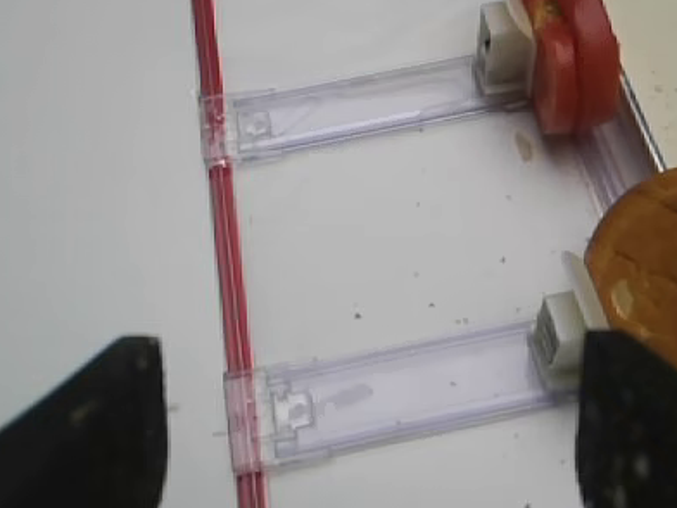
### Camera-to-surface at (171, 99) range?
41.1 cm

### Say the depth of the surface at (543, 170).
37.1 cm

### Say how far the surface at (543, 170) is from the surface at (632, 151).
3.9 cm

